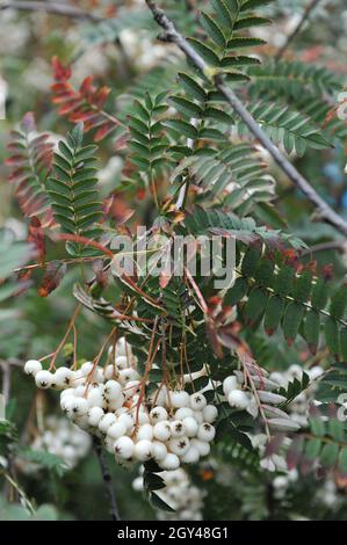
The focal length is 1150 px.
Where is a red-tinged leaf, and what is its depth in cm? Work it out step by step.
Location: (31, 168)
Edge pixels: (27, 114), (34, 237)
Size in pixels = √((34 − 27)² + (237 − 114)²) = 123 px
Physical size ≈ 6.6 cm
Depth = focal length × physical size / size in pixels = 1150 × 6.6 / 123 = 61.7 cm
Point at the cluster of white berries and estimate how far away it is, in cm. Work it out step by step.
Location: (131, 414)
Edge pixels: (27, 365), (208, 444)
Size in pixels = √((208 − 27)² + (444 − 365)²) = 197 px
Physical size ≈ 8.7 cm
Depth = focal length × physical size / size in pixels = 1150 × 8.7 / 197 = 50.8 cm
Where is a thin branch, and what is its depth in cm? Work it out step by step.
Location: (107, 479)
Edge pixels: (95, 437), (117, 520)
Size in pixels = √((117 − 95)² + (520 − 437)²) = 86 px
Physical size ≈ 4.6 cm
Depth = focal length × physical size / size in pixels = 1150 × 4.6 / 86 = 61.5 cm
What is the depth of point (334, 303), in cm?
53.3
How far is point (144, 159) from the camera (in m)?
0.575
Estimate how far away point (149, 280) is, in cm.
52.1
